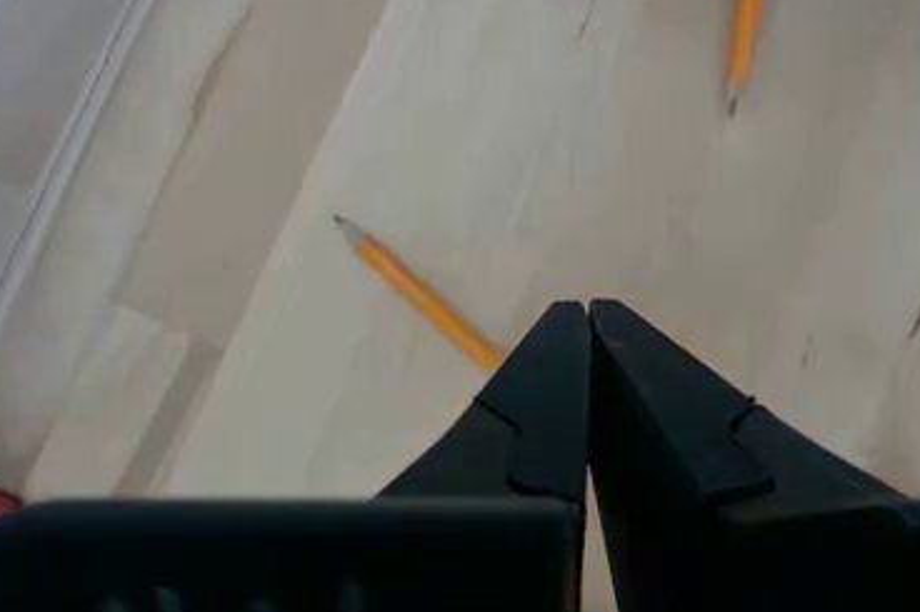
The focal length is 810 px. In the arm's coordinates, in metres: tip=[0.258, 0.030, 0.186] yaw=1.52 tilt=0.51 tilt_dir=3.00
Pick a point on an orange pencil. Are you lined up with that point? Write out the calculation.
Orange pencil: at (371, 251)
Where the gripper would land: (513, 343)
Gap right in the picture ≈ -0.054 m
Gap up in the picture ≈ 0.034 m
Picture right, in the arm's axes = (cos(yaw), sin(yaw)) = (cos(1.52), sin(1.52)) = (0.051, 0.999)
Picture up, in the arm's axes = (-sin(yaw), cos(yaw)) = (-0.999, 0.051)
Move = gap right * picture right + gap up * picture up = -0.054 * (0.051, 0.999) + 0.034 * (-0.999, 0.051) = (-0.037, -0.052) m
New position = tip + move = (0.258, 0.030) + (-0.037, -0.052) = (0.221, -0.022) m
Distance to move = sqrt((-0.037)^2 + (-0.052)^2) = 0.064 m
Lined up (within 0.02 m)? 0.064 >= 0.02, so no
